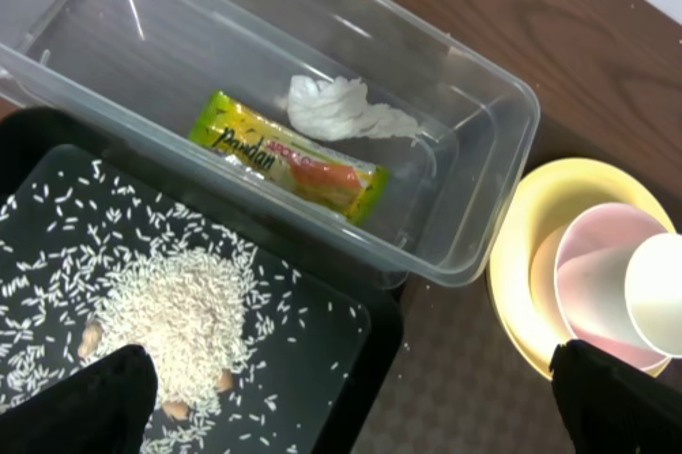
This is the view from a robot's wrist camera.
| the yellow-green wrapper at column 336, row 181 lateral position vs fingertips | left 1.0 cm |
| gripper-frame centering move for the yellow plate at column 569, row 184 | right 18.2 cm / down 7.0 cm |
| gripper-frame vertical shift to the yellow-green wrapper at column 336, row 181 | down 4.6 cm |
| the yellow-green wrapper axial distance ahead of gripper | 21.6 cm |
